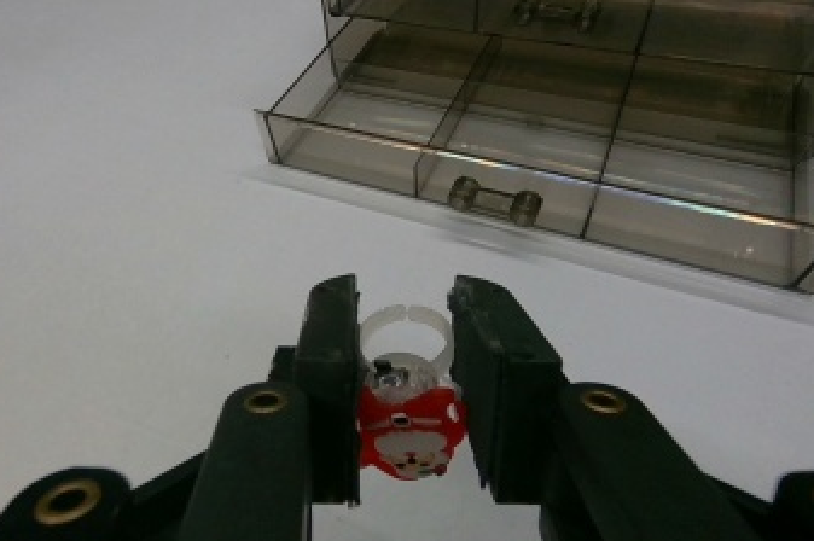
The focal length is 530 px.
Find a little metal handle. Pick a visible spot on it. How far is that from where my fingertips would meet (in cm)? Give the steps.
Where the fingertips would meet: pixel (403, 317), depth ~ 11.2 cm
Little metal handle: pixel (462, 196), depth ~ 21.1 cm
Ahead = object depth - fingertip depth = 21.1 - 11.2 = 9.9 cm
Right of the fingertips ~ 3.2 cm
Down from the fingertips ~ -4.3 cm
Total distance = sqrt(ahead**2 + right**2 + down**2) = sqrt(9.9**2 + 3.2**2 + (-4.3)**2) = 11.3 cm
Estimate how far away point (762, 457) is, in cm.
15.1
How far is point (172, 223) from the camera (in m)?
0.239
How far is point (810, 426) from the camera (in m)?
0.155
